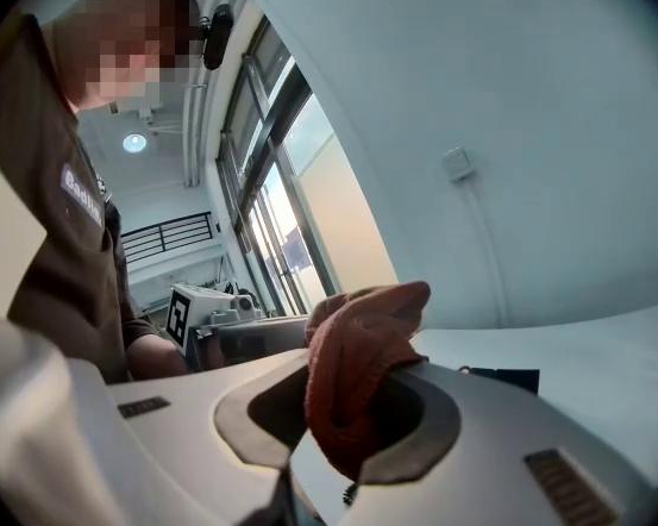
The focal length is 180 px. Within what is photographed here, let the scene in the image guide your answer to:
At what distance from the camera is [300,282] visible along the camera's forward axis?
205.3 centimetres

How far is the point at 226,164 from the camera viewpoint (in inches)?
127.10

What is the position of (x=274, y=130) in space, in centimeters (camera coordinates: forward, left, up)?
(152.8, 56.0, 133.4)

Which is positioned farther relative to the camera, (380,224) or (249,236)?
(249,236)

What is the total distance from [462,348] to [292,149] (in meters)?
1.932

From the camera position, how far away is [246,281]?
11.327 ft

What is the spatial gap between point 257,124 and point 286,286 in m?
2.256

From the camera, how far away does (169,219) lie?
146.06 inches

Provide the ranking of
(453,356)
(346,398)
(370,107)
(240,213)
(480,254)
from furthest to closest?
(240,213)
(370,107)
(480,254)
(453,356)
(346,398)

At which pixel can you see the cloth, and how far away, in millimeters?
(356,340), 84 millimeters

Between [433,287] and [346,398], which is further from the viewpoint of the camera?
[433,287]

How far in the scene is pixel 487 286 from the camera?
465 millimetres

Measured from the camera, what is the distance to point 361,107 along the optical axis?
0.593m

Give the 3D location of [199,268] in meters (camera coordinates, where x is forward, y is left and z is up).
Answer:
(4.163, 3.416, -0.144)

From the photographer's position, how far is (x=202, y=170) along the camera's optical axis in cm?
391.7

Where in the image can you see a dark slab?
(501, 379)

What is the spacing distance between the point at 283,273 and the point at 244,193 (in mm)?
1388

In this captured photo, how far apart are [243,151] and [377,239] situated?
291.2 cm

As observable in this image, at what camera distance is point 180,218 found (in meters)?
3.855
